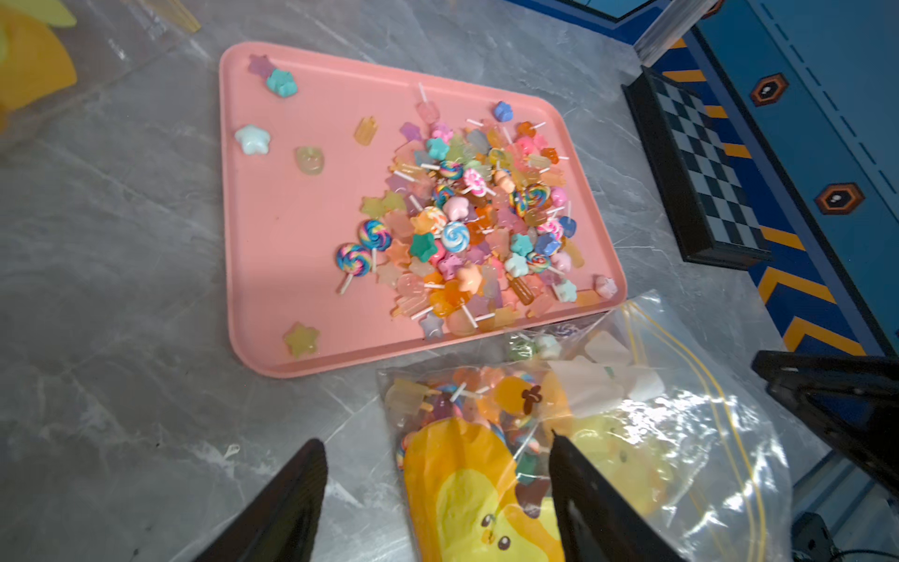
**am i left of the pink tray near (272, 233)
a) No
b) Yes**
a)

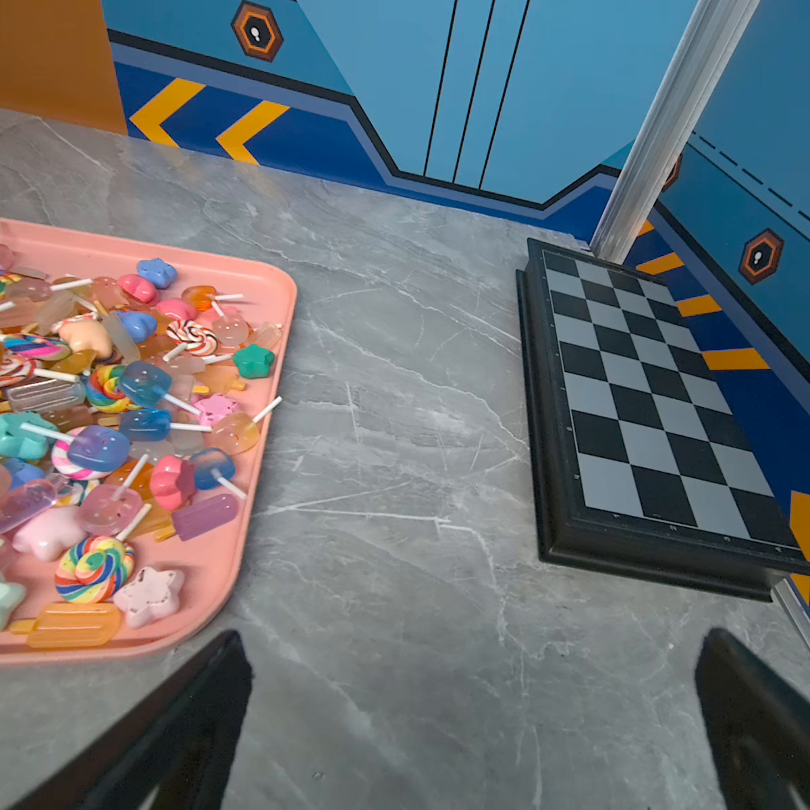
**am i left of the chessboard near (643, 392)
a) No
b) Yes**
b)

